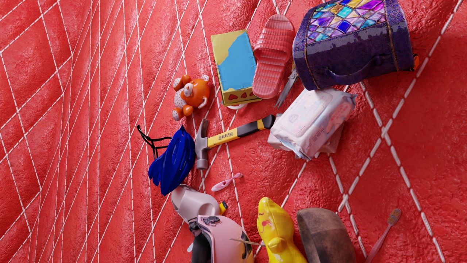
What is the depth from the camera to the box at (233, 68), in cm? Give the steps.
Edges: (229, 32), (242, 103)
Real span across the view ≈ 21.7 cm
Span in pixels = √((242 − 229)² + (103 − 32)²) = 72 px
Focal length ≈ 330 px
Distance from the camera = focal length × real span / span in pixels = 330 × 21.7 / 72 = 99.5 cm
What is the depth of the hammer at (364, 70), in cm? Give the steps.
Edges: (321, 77), (419, 56)
Real span across the view ≈ 23.5 cm
Span in pixels = √((419 − 321)² + (77 − 56)²) = 100 px
Distance from the camera = focal length × real span / span in pixels = 330 × 23.5 / 100 = 77.5 cm
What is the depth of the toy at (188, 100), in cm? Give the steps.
Edges: (187, 74), (187, 116)
Real span across the view ≈ 14.7 cm
Span in pixels = 116 − 74 = 42 px
Distance from the camera = focal length × real span / span in pixels = 330 × 14.7 / 42 = 115.5 cm
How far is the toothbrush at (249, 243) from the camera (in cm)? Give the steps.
Edges: (230, 238), (265, 246)
Real span across the view ≈ 8.4 cm
Span in pixels = √((265 − 230)² + (246 − 238)²) = 36 px
Distance from the camera = focal length × real span / span in pixels = 330 × 8.4 / 36 = 77.0 cm
